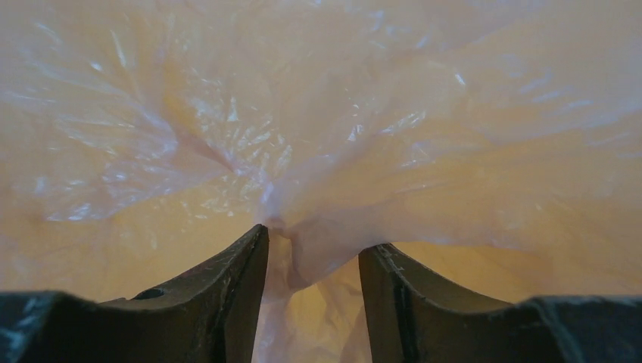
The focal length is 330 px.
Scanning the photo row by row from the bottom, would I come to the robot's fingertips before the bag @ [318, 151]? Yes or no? Yes
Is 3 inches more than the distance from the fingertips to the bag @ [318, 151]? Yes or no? Yes
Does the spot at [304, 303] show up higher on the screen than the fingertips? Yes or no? No
